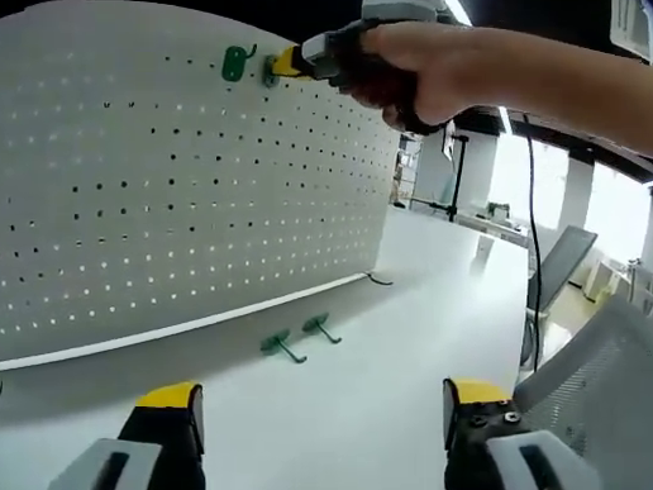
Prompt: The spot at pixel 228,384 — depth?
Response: The spot at pixel 228,384 sits about 0.226 m away.

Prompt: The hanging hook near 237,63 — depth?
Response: The hanging hook near 237,63 sits about 0.234 m away.

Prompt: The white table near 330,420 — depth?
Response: The white table near 330,420 sits about 0.206 m away.

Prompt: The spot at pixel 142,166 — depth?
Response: The spot at pixel 142,166 sits about 0.205 m away.

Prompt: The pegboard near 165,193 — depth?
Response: The pegboard near 165,193 sits about 0.232 m away.

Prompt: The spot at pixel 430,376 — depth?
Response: The spot at pixel 430,376 sits about 0.280 m away.

